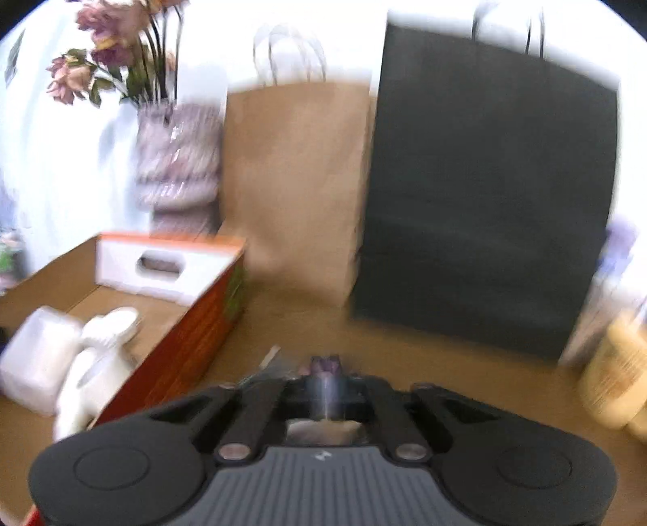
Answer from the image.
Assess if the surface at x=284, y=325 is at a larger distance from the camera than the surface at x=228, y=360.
yes
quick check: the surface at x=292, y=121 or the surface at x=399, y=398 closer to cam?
the surface at x=399, y=398
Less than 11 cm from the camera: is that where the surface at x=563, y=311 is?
no
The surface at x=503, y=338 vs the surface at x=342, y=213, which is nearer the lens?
the surface at x=503, y=338
